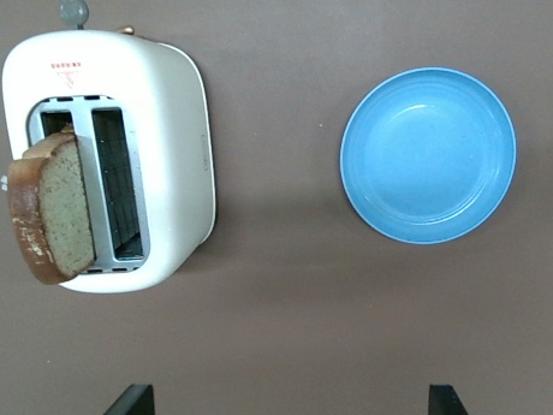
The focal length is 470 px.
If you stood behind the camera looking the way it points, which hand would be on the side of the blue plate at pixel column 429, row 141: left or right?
Right
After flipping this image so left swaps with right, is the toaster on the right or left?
Right
